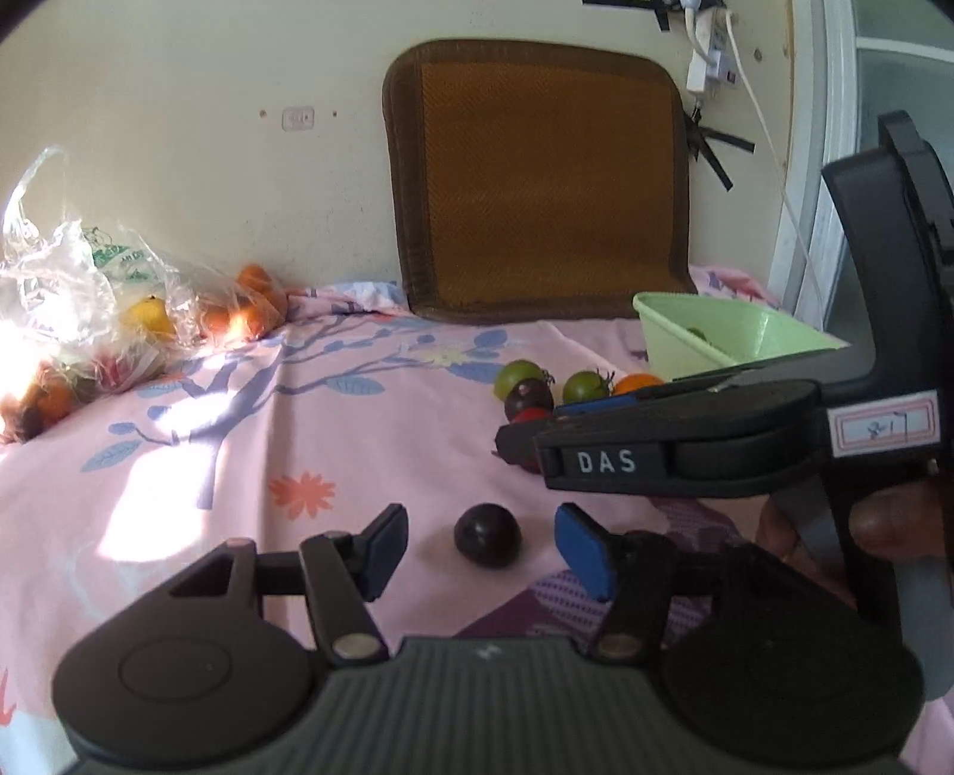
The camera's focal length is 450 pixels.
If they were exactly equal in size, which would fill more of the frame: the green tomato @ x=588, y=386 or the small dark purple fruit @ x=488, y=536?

the small dark purple fruit

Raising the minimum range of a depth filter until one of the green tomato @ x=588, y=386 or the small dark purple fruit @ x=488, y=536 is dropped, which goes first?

the small dark purple fruit

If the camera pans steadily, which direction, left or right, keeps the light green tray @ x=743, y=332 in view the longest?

right

